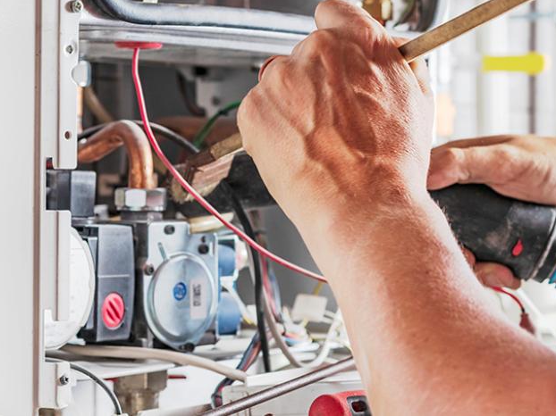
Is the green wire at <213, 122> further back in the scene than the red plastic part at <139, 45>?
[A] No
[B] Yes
B
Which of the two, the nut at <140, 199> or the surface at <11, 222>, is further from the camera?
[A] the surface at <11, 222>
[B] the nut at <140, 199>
B
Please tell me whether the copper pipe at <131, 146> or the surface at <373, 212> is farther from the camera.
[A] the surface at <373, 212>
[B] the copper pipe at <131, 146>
B
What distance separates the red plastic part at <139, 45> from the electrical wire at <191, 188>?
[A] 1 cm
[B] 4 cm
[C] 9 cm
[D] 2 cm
C
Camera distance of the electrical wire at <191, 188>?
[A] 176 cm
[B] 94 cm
B
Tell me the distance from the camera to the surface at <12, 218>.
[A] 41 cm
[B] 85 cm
B
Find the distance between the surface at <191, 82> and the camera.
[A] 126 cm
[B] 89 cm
A
